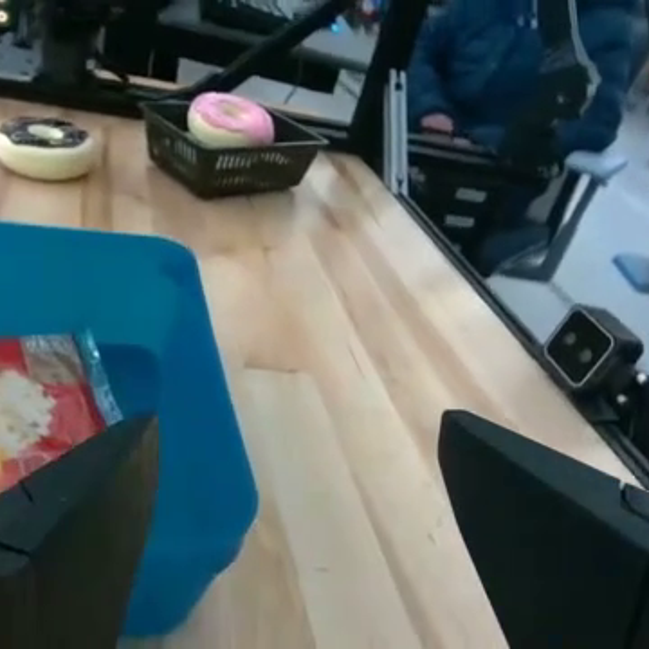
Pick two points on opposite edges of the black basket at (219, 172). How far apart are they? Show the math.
Real span ~ 15.5 cm
Edges: (149, 144), (308, 164)
Span in the image = sqrt((308 - 149)**2 + (164 - 144)**2) = 160 px
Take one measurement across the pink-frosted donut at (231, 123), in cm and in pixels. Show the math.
Real span ~ 8.0 cm
Edges: (188, 119), (271, 119)
Span in the image = 271 - 188 = 83 px
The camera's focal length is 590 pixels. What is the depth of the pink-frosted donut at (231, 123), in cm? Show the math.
Depth = focal length * real span / span in the image = 590 * 8.0 / 83 = 56.9 cm
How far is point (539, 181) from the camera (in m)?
0.812
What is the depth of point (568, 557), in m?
0.071
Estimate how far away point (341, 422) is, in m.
0.328
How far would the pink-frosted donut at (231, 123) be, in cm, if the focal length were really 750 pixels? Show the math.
Depth = focal length * real span / span in the image = 750 * 8.0 / 83 = 72.3 cm
